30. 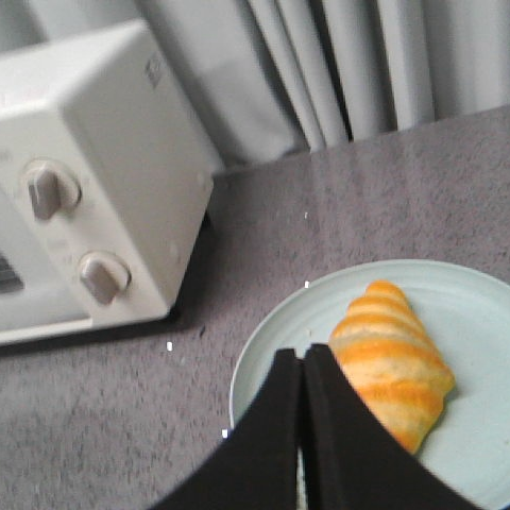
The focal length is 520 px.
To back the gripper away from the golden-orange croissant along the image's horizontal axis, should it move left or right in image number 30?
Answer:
left
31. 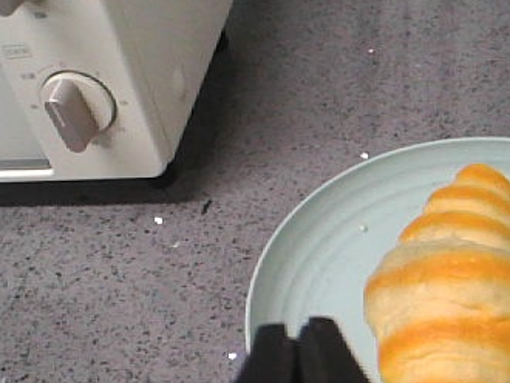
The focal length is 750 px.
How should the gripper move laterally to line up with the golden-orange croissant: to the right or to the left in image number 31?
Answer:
right
